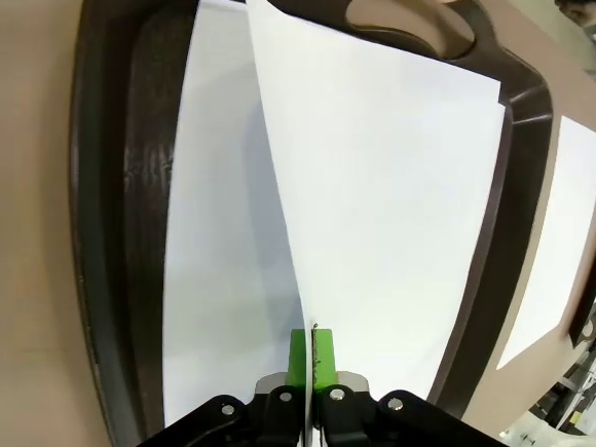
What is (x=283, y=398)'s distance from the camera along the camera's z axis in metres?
0.096

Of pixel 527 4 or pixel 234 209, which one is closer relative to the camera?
pixel 234 209

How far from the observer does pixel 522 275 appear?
333 millimetres

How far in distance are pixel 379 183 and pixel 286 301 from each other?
7.4 cm

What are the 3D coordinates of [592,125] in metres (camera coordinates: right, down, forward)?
(0.373, -0.127, 0.352)

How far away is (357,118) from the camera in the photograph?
0.532ft

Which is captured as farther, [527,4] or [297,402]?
[527,4]

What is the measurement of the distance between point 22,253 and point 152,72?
86mm

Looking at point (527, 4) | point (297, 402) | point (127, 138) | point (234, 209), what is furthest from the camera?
point (527, 4)

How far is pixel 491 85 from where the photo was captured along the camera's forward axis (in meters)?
0.211

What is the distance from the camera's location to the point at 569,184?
34.5 cm

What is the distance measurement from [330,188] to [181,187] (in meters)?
0.066

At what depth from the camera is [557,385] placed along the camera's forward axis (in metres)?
1.995

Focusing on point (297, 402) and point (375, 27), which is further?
point (375, 27)

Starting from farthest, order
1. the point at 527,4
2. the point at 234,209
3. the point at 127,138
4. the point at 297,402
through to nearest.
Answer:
the point at 527,4 > the point at 234,209 > the point at 127,138 > the point at 297,402

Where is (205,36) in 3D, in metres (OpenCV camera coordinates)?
(-0.034, -0.070, 0.124)

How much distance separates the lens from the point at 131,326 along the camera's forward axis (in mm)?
142

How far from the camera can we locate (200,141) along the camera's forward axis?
0.446 ft

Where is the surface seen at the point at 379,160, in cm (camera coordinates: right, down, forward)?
(4.0, -3.0, 17.5)

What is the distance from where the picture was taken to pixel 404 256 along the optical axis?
0.674 ft

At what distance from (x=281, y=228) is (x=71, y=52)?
0.114 metres

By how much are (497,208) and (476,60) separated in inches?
4.71

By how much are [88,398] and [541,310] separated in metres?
0.497
